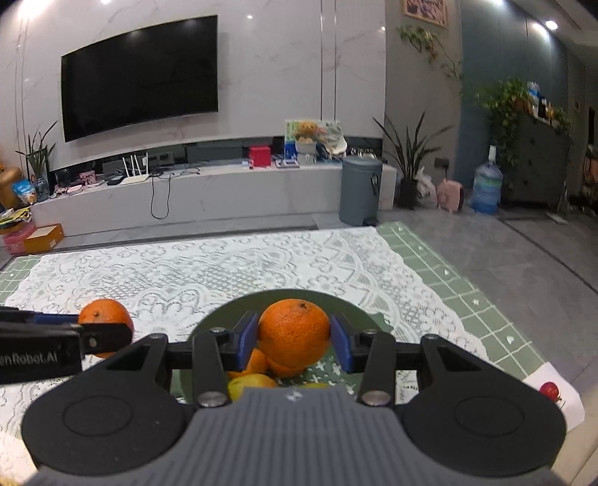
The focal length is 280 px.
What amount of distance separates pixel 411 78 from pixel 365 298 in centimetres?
207.6

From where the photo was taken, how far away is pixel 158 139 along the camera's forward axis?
168.1 cm

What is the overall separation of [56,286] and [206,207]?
1340mm

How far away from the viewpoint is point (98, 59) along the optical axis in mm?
1216

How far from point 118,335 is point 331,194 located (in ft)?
5.822

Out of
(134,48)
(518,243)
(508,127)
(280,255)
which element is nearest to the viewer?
(280,255)

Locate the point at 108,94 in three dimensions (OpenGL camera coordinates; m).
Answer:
(-1.271, 1.074, -1.369)

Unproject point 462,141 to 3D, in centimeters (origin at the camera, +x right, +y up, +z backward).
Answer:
(147.6, 96.6, -201.4)

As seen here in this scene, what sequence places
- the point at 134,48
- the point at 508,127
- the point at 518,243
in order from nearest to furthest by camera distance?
1. the point at 134,48
2. the point at 518,243
3. the point at 508,127

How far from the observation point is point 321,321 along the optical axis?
135 millimetres

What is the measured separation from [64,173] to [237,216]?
160.3cm

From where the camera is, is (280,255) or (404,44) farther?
(404,44)

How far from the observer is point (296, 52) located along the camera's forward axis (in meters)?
1.561

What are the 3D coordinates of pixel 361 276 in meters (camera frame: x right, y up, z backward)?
(0.119, -0.045, -0.489)

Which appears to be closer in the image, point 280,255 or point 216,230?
point 280,255

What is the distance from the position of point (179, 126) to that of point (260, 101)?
0.581 m

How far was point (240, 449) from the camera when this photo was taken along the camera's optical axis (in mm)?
41

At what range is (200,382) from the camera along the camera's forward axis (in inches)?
2.47

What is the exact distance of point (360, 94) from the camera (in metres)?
1.766

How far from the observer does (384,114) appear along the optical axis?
185.7 cm

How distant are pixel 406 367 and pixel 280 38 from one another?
80.53 inches

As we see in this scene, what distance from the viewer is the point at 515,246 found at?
4.901 ft

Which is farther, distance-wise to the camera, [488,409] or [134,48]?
[134,48]
